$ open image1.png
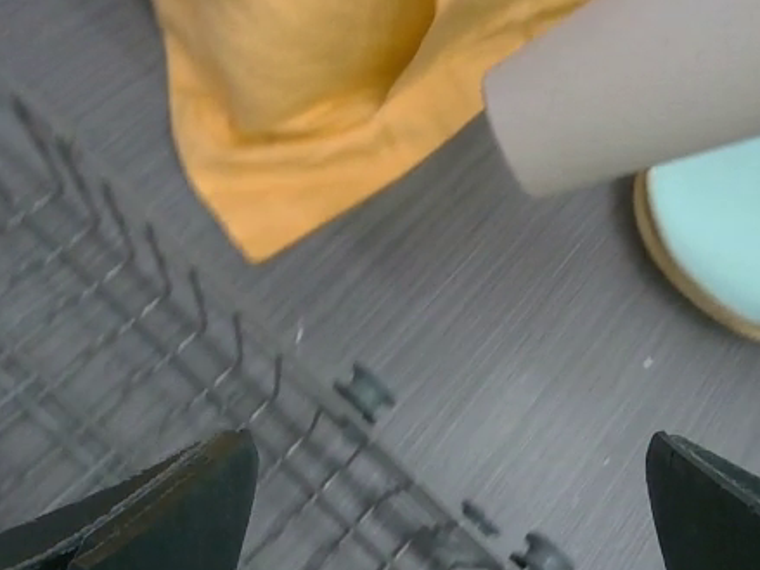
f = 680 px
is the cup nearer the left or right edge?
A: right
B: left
A
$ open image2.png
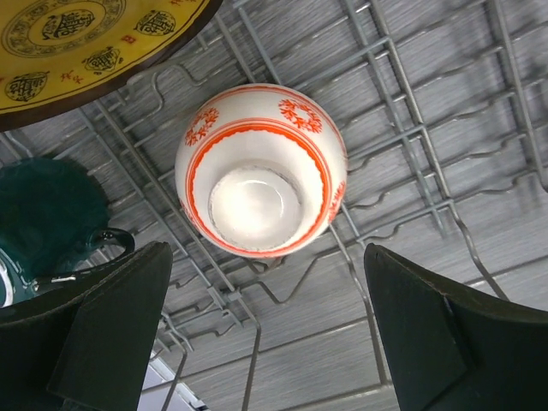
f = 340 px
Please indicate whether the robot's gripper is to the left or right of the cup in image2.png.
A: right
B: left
A
